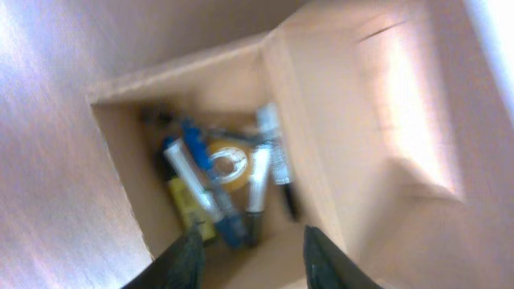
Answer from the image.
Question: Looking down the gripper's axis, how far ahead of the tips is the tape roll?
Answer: 7.1 inches.

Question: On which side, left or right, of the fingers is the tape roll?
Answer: Left.

